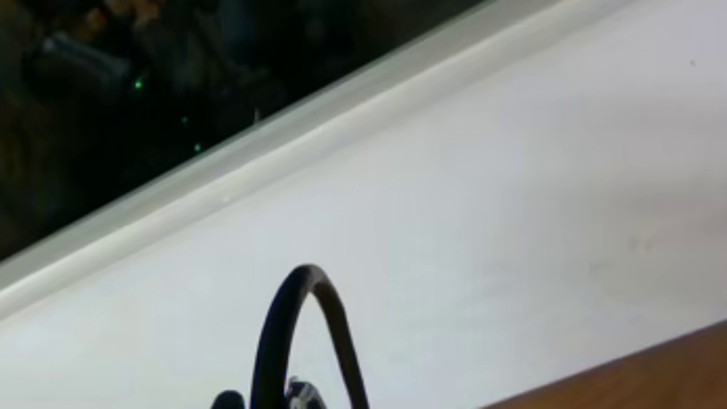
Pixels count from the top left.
<question>What distance is the surface at x=715, y=15 from the camera at? (Unit: centimetres)</question>
<answer>About 50.7 cm</answer>
<question>How far away from the viewer does the surface at x=272, y=201 sit? (Unit: centimetres)</question>
<answer>About 53.6 cm</answer>
<question>depth of the surface at x=711, y=99
(Unit: centimetres)</question>
<answer>About 54.6 cm</answer>
<question>How far off is the surface at x=3, y=301 from whoever took this picture? (Unit: centimetres)</question>
<answer>About 55.6 cm</answer>
<question>How far away does the surface at x=36, y=286 sit from the point where this was shot? (Unit: centimetres)</question>
<answer>About 55.0 cm</answer>
<question>In this image, is the surface at x=362, y=205 over 41 cm away from the camera?</question>
<answer>Yes</answer>
<question>Need depth of the surface at x=201, y=272 from the camera. (Unit: centimetres)</question>
<answer>About 56.7 cm</answer>
